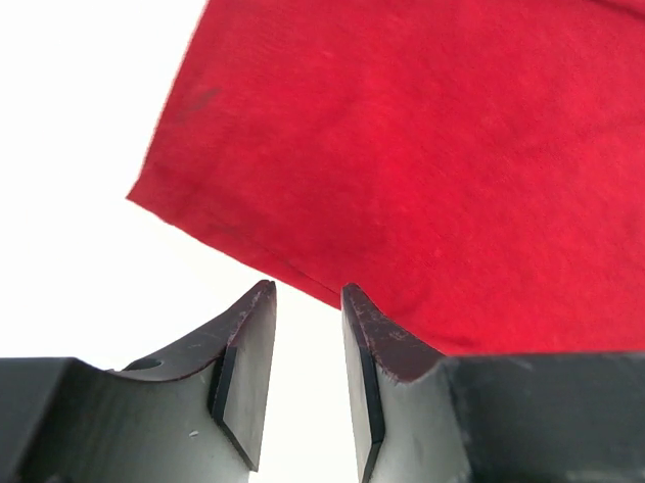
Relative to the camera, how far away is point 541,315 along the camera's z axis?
228 millimetres

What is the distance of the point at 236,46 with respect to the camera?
18.9 cm

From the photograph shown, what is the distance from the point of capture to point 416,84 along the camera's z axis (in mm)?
199

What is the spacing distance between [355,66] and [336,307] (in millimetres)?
125

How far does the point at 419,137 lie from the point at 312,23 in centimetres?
7.5

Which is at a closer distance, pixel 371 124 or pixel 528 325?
pixel 371 124

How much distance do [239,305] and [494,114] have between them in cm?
16.3

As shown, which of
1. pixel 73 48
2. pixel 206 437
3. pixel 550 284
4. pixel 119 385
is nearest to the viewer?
pixel 119 385

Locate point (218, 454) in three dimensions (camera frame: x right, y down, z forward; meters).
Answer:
(-0.024, 0.048, 0.089)

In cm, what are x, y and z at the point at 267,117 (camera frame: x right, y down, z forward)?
(-2.7, -6.0, 19.7)

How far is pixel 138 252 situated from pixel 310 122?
110 mm

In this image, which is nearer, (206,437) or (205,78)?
(206,437)

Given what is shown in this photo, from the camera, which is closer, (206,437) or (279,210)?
(206,437)

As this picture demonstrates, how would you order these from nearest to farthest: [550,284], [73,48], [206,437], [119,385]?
[119,385] → [206,437] → [73,48] → [550,284]

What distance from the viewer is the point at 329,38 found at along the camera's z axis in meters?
0.191

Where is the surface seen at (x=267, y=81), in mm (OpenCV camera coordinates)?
(-27, -77, 193)

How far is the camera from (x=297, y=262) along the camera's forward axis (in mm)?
213

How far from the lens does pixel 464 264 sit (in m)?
0.219

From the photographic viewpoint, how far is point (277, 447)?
0.762 feet

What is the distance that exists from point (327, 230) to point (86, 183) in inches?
4.81

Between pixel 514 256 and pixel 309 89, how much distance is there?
0.142 metres

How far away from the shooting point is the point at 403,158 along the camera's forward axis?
20.6 centimetres

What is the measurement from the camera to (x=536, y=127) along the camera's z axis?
208 millimetres
